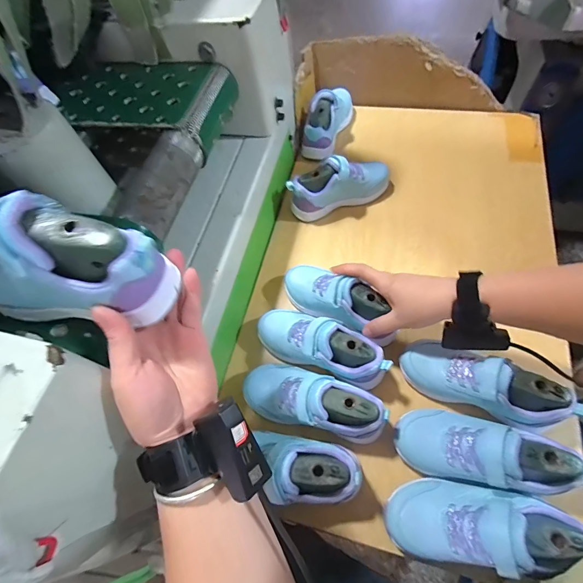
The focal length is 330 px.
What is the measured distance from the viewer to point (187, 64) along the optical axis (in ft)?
1.516

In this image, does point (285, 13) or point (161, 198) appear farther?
point (285, 13)

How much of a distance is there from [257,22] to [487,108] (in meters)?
0.530

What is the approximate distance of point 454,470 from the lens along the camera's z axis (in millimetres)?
367

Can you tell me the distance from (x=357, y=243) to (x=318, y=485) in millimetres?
382

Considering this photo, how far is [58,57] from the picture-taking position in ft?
1.348

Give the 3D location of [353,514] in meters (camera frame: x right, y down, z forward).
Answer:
(0.074, 0.268, 0.397)

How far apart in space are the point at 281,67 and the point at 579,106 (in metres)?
1.057

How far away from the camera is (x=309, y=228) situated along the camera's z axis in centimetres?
60.3

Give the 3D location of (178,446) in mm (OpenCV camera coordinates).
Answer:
(-85, 117, 250)

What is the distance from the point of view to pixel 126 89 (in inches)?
17.85

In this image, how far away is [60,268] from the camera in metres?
0.233

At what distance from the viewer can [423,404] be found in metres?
0.450

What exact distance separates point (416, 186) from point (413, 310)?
33.5 cm

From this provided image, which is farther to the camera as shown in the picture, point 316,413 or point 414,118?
point 414,118

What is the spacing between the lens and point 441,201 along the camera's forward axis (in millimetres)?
618

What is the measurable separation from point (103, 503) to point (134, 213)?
26.5 cm

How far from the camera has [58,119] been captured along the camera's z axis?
36.6 centimetres

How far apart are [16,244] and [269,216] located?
1.378 feet

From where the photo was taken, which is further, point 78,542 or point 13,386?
point 78,542

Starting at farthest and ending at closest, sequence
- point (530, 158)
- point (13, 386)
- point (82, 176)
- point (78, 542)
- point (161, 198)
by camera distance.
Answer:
point (530, 158), point (82, 176), point (161, 198), point (78, 542), point (13, 386)

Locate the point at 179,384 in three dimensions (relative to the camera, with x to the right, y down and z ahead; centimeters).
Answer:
(-9.1, 7.5, 26.8)

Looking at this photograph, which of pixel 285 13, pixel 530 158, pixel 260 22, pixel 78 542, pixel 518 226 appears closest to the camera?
pixel 78 542
